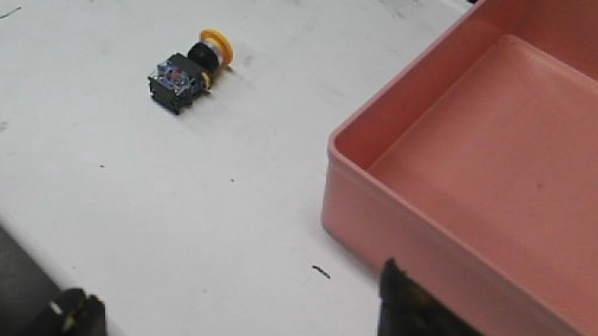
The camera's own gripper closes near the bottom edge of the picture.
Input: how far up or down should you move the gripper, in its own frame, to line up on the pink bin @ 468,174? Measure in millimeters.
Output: down: 101 mm
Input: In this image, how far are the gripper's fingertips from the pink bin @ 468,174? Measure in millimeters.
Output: 408 mm
